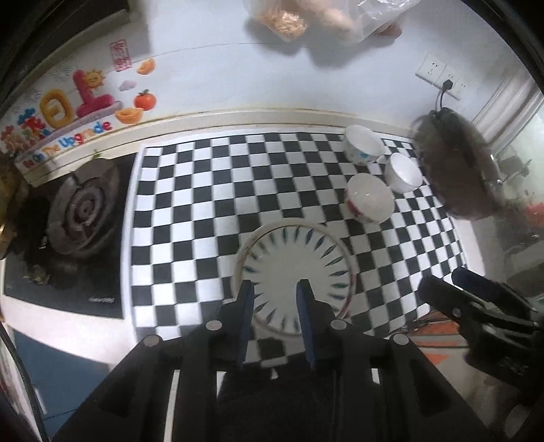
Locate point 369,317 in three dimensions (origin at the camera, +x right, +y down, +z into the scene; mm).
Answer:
(197, 174, 360)

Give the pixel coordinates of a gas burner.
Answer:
[83, 210]

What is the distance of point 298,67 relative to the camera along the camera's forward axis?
0.39 meters

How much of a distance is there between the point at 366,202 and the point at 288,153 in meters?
0.23

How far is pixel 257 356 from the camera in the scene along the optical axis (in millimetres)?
309

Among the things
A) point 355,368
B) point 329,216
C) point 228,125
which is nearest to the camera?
point 355,368

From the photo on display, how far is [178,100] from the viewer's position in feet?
1.41

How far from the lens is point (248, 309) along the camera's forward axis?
3.79 inches

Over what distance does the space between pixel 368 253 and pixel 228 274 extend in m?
0.30

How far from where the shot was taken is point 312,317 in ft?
0.27

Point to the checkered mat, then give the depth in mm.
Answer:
(204, 203), 421 mm

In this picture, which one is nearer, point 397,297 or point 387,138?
point 397,297

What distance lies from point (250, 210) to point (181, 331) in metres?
0.27

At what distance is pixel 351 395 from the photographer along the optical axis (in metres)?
0.04

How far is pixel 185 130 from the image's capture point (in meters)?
0.51

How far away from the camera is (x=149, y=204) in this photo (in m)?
0.40

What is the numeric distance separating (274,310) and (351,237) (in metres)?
0.23

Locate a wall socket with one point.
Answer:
(435,74)

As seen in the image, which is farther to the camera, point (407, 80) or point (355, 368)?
point (407, 80)

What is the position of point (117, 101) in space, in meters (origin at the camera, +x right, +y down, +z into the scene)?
(-0.422, -0.355, 0.359)
